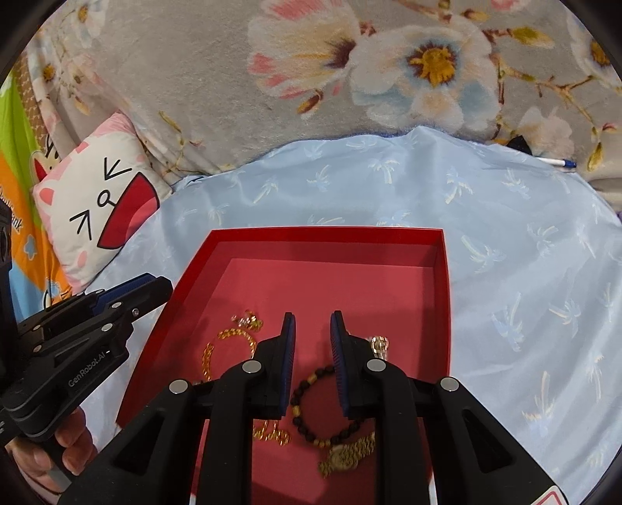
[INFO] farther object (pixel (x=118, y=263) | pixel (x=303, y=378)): Pixel (x=118, y=263)
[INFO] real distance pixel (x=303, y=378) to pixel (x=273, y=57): 394 mm
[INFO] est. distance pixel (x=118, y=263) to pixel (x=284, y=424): 479 mm
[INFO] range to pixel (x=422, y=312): 185 mm
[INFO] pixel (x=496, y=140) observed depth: 268 mm
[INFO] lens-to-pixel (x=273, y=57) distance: 248 mm
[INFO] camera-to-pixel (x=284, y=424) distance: 155 mm
